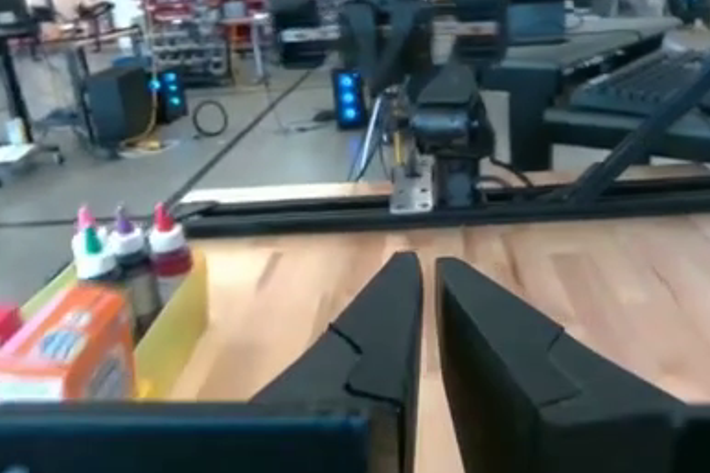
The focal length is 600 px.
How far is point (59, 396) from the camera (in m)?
0.281
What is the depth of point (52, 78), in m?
4.575
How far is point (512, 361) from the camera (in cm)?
6.7
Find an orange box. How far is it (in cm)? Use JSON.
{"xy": [63, 361], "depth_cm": 28.6}
